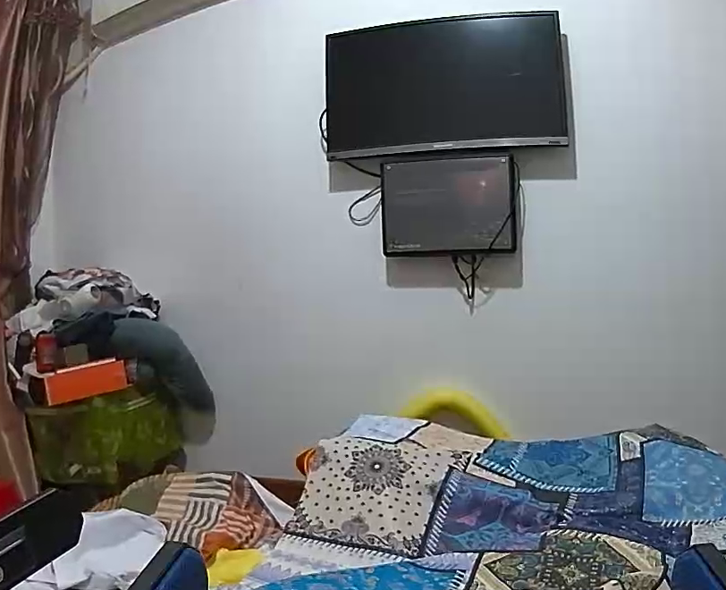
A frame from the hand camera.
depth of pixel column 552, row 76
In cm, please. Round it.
Depth: 149 cm.
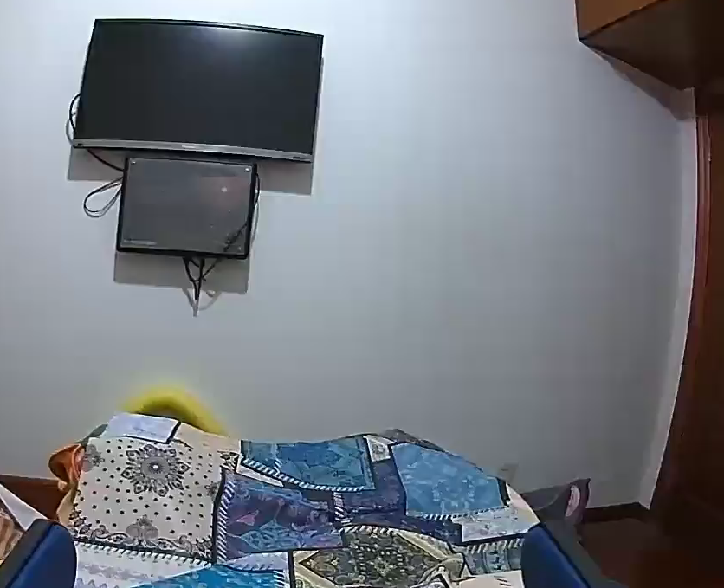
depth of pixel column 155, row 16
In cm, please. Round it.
Depth: 151 cm.
